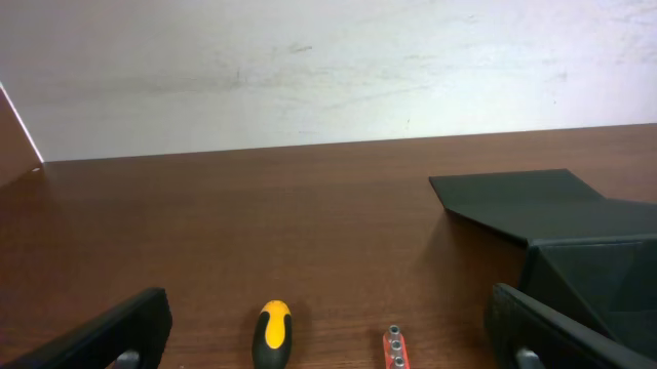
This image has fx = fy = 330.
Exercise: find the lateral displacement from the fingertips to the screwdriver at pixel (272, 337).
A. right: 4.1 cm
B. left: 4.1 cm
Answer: B
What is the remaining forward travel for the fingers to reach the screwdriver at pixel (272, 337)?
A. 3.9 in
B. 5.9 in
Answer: A
